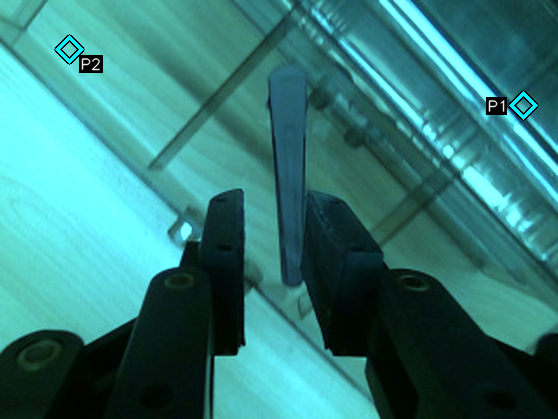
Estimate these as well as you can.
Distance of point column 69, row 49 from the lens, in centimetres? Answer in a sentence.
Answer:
The camera is 19.6 cm from point column 69, row 49.
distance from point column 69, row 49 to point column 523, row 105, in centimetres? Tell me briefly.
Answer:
24.3 cm or so.
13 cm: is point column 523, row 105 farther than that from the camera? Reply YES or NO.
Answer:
YES.
